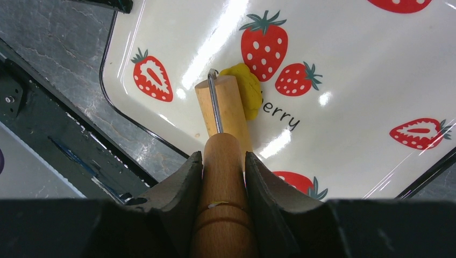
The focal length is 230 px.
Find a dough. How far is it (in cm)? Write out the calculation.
Pixel: (247, 86)
Endpoints: (232, 66), (258, 109)
Apparent size = √((258 - 232)² + (109 - 66)²) = 50 px
Actual size ≈ 5.1 cm
Depth = focal length × actual size / apparent size = 230 × 5.1 / 50 = 23.5 cm
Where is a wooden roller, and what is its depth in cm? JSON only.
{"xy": [223, 102], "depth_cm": 21.0}
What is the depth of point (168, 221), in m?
0.053
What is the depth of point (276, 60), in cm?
22.9
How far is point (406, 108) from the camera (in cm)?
20.9
